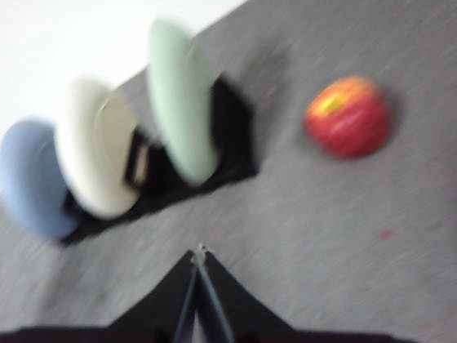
Side offset from my fingertips to the apple in millimeters?

132 to the right

the depth at the apple in millimeters? Leave out the unit.

335

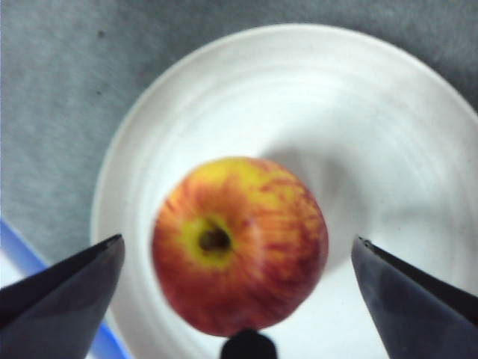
the depth at the apple in millimeters? Leave out the unit.

118

